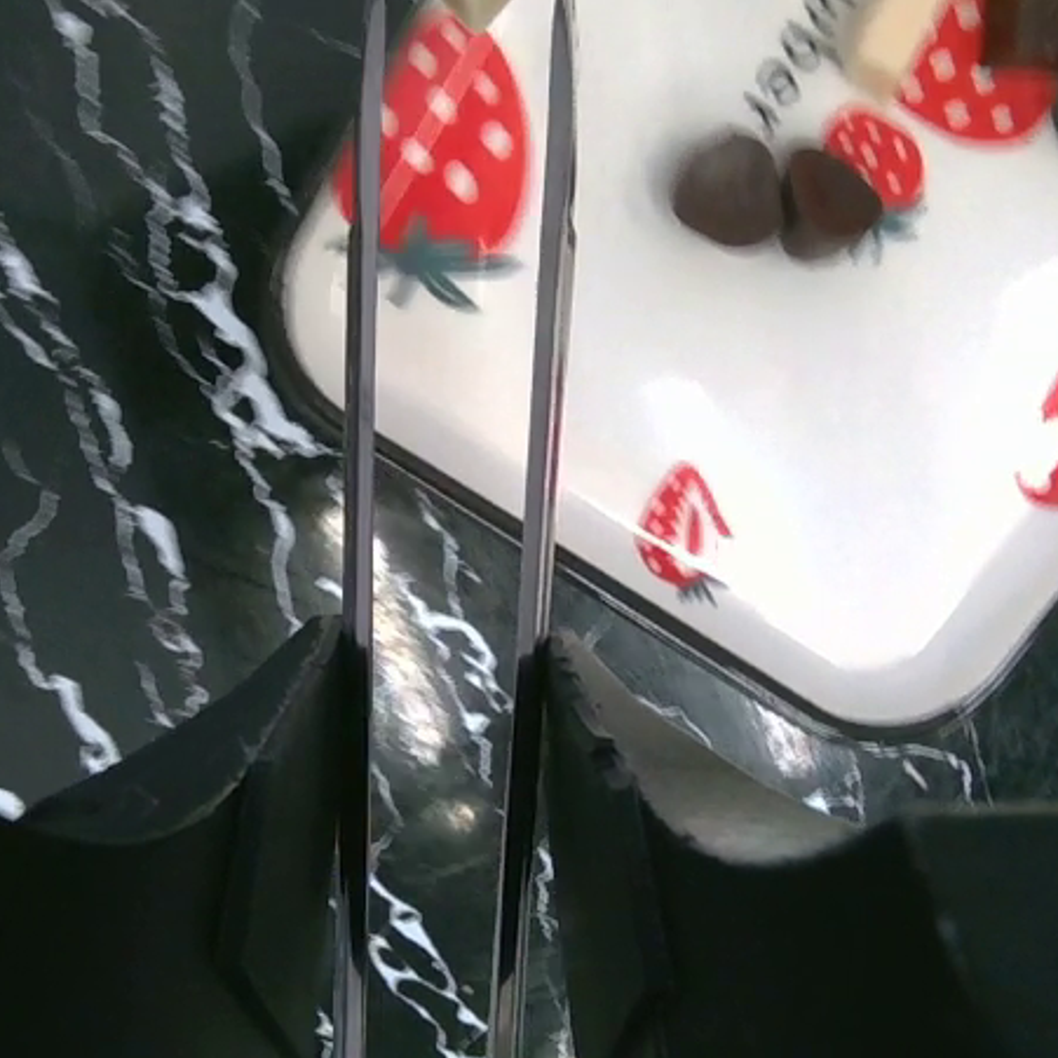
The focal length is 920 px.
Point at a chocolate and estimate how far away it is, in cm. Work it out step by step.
Location: (728, 200)
Edges: (728, 132), (728, 245)
Size in pixels = 245 − 132 = 113 px
True size ≈ 3.1 cm
Depth = focal length × true size ÷ size in pixels = 920 × 3.1 ÷ 113 = 25.2 cm
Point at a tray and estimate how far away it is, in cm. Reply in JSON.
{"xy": [848, 468], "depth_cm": 29.0}
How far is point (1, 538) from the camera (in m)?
0.325
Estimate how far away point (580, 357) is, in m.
0.291
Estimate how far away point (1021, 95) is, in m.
0.265
